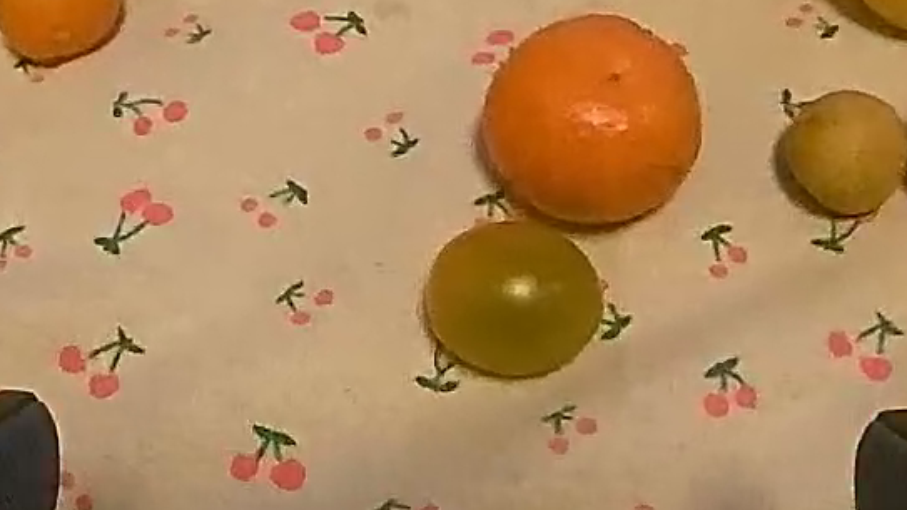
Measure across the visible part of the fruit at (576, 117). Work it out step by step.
True size ≈ 4.3 cm
Opposite edges: (493, 75), (688, 173)
Size in pixels = √((688 - 493)² + (173 - 75)²) = 218 px
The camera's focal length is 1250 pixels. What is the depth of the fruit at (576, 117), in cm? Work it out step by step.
Distance = focal length × true size / size in pixels = 1250 × 4.3 / 218 = 24.7 cm
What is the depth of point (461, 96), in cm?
28.0
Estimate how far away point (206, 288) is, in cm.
24.6
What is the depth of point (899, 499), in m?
0.121
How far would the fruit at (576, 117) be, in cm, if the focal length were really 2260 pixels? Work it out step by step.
Distance = focal length × true size / size in pixels = 2260 × 4.3 / 218 = 44.6 cm
